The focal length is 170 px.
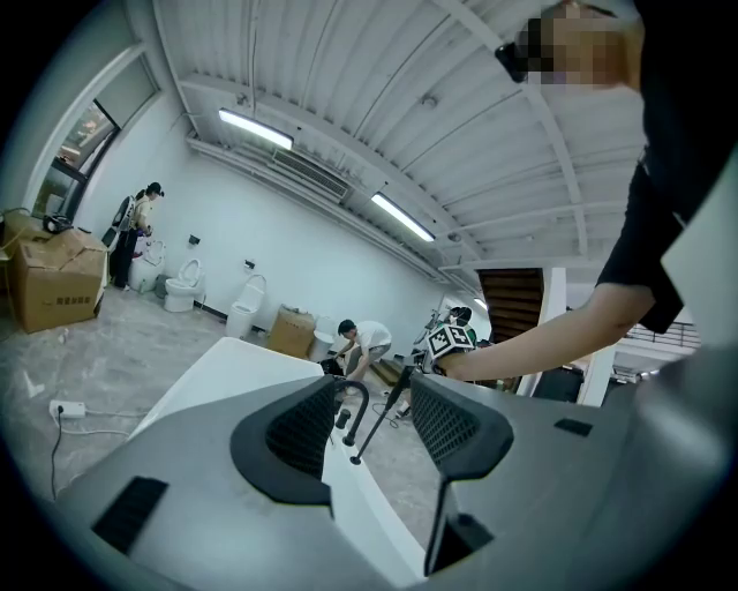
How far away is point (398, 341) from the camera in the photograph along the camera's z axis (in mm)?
4184

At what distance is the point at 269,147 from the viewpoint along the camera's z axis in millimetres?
2108

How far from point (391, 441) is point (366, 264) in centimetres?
310.4

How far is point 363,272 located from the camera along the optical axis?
367.6 cm

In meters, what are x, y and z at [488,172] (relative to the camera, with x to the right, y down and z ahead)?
(1.239, -1.310, 1.463)

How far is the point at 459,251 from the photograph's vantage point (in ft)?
10.752

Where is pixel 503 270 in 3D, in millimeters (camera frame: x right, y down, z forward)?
(2451, -423, 2848)

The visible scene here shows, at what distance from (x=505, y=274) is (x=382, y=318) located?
2.742m

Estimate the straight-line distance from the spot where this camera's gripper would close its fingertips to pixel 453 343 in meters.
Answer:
0.313

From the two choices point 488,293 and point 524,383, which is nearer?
point 524,383

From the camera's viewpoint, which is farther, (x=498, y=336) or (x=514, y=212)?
(x=498, y=336)

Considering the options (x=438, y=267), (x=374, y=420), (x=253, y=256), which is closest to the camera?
(x=374, y=420)

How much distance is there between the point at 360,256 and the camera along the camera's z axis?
3629 mm

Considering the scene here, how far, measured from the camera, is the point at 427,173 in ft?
6.174

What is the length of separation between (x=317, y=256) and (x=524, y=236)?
3510 millimetres

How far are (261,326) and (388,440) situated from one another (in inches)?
107.87

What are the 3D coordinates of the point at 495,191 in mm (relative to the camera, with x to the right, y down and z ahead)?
(1432, -1208, 1638)

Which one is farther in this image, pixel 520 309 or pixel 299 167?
pixel 520 309

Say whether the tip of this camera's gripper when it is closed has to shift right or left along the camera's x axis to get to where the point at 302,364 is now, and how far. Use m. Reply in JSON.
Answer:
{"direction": "left", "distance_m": 0.548}

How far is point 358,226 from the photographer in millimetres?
3144

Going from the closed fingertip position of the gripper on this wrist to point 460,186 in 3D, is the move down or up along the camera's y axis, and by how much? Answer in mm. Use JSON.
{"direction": "up", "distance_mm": 1385}

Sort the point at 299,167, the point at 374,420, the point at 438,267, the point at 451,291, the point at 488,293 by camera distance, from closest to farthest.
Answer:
the point at 374,420, the point at 299,167, the point at 488,293, the point at 438,267, the point at 451,291

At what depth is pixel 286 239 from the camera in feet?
9.653

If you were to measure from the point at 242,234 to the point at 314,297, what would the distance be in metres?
1.755

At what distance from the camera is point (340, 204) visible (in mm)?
3357

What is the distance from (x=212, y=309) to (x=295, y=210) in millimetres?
2375

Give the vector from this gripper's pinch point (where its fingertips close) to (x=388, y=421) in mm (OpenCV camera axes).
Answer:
(153, 1455, 1646)
